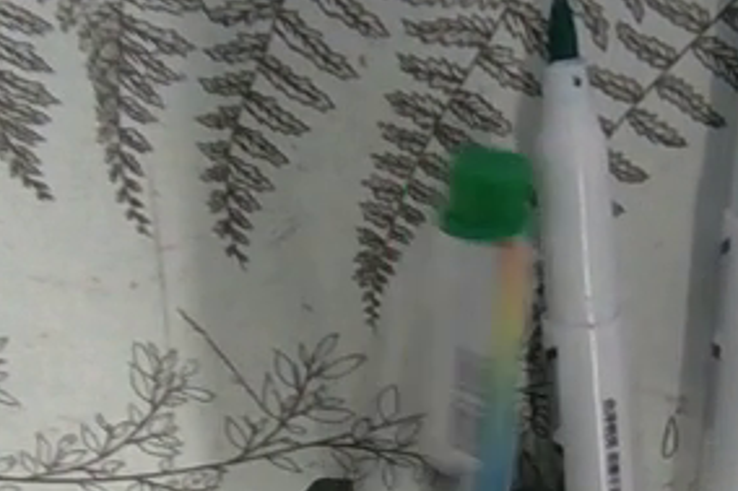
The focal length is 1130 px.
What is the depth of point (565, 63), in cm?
12.0
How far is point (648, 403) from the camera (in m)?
0.143
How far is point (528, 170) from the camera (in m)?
0.128
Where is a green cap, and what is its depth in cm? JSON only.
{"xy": [495, 185], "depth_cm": 12.7}
